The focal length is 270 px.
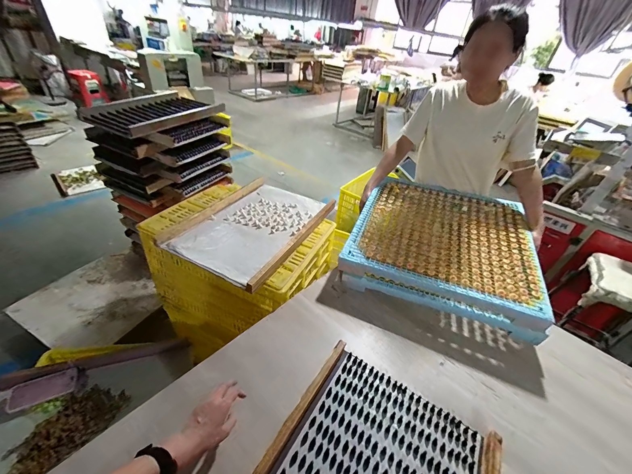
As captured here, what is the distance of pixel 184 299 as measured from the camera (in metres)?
1.112

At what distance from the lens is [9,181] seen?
190.6 centimetres

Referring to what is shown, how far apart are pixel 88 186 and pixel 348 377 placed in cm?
240.0

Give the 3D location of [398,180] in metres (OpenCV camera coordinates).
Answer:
(0.369, -0.254, 1.223)

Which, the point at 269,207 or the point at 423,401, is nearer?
the point at 423,401

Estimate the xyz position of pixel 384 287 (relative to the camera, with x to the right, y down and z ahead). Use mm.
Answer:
(221, 164, 883)

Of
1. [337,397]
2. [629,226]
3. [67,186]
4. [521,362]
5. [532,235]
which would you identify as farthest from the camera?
[67,186]

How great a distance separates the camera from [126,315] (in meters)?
1.350

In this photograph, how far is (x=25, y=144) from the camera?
194.2 cm

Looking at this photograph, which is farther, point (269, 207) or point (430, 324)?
point (269, 207)

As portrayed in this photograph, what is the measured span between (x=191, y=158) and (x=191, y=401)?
110.3 centimetres

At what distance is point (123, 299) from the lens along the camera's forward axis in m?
1.396

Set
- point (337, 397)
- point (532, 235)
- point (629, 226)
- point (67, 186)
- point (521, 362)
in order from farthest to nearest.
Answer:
point (67, 186) → point (629, 226) → point (532, 235) → point (521, 362) → point (337, 397)

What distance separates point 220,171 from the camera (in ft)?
4.998

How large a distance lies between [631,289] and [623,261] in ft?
0.873

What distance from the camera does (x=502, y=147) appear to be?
103.0cm

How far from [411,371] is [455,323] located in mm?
255

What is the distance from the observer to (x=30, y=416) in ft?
2.572

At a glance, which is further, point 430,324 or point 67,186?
point 67,186

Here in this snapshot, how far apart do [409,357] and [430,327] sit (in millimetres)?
131

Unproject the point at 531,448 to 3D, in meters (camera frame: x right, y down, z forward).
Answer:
(0.469, 0.460, 0.594)

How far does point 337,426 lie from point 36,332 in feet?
4.639

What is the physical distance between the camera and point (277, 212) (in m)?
1.095
